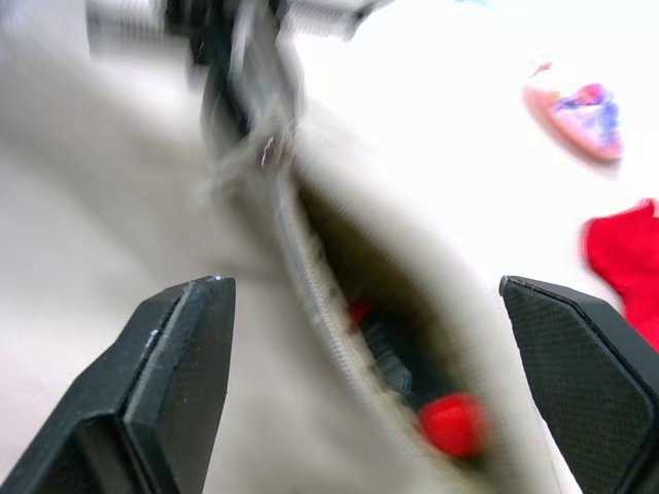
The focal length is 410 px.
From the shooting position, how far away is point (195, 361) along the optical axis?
0.225ft

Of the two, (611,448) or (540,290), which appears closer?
(611,448)

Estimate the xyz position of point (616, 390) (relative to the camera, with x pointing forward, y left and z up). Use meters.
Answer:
(0.063, -0.046, -0.023)

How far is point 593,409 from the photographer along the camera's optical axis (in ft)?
0.23

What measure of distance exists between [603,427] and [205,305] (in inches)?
2.82

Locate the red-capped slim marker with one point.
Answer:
(450, 424)

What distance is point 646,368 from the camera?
0.201 ft

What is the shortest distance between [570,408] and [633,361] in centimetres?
1.8

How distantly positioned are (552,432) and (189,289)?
0.08 metres

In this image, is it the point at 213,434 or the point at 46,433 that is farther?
the point at 213,434

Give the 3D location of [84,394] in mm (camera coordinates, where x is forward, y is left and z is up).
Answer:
(57, 34, -21)

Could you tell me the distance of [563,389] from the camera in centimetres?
7.7

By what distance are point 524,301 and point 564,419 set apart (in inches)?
1.03

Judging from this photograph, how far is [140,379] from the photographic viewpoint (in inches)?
2.31

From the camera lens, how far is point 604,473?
66mm

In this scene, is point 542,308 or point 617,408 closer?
point 617,408

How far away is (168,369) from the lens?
6.0 cm

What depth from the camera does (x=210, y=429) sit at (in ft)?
0.25
